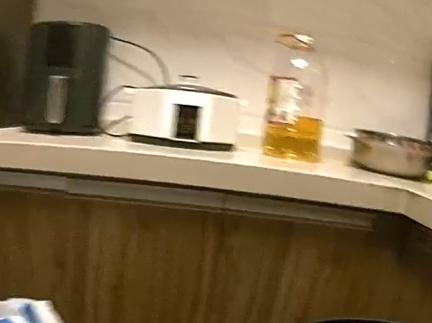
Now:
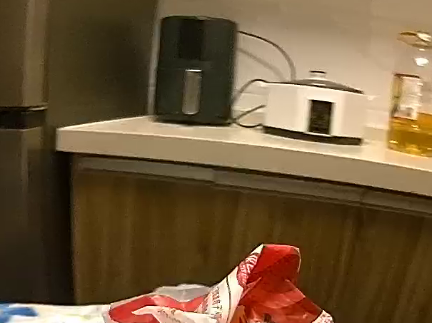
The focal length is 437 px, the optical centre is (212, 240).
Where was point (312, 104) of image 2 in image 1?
[178, 109]
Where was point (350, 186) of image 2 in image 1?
[210, 191]
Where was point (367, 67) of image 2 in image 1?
[242, 71]
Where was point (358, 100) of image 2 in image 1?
[229, 105]
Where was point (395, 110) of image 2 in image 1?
[271, 114]
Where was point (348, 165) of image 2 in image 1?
[207, 168]
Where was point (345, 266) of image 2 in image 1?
[209, 276]
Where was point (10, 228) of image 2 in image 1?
out of view
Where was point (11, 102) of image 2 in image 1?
out of view
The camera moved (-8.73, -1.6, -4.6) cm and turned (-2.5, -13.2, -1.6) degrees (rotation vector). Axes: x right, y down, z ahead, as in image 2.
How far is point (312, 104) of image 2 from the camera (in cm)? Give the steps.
In image 1: (178, 109)
Lens distortion: too large to triangulate
Depth: about 99.0 cm
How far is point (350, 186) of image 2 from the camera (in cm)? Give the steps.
In image 1: (210, 191)
Lens distortion: too large to triangulate
Depth: about 81.1 cm
